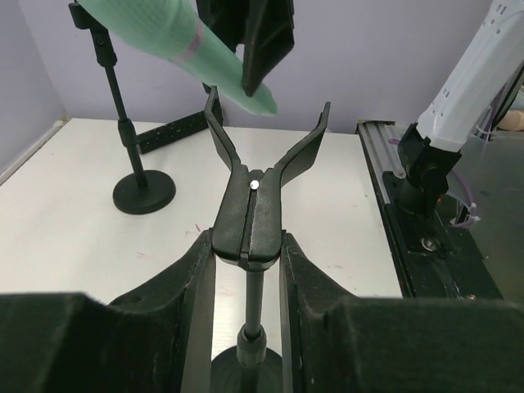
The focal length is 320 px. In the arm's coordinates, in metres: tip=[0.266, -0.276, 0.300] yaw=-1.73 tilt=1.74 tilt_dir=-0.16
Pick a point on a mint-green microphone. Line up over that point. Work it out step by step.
Mint-green microphone: pixel (164, 29)
Going straight down, the gripper lands at: (250, 240)
Offset right in the image ≈ -0.050 m
Offset up in the image ≈ 0.101 m
Image right, in the arm's axes = (cos(yaw), sin(yaw)) = (cos(-1.73), sin(-1.73)) = (-0.159, -0.987)
Image up, in the arm's axes = (-sin(yaw), cos(yaw)) = (0.987, -0.159)
Move = offset right × image right + offset up × image up = -0.050 × (-0.159, -0.987) + 0.101 × (0.987, -0.159) = (0.108, 0.033) m
Target = tip + move = (0.266, -0.276) + (0.108, 0.033) = (0.374, -0.243) m
Distance to move = √(0.108² + 0.033²) = 0.113 m
Already lined up (within 0.02 m)? 0.113 ≥ 0.02, so no
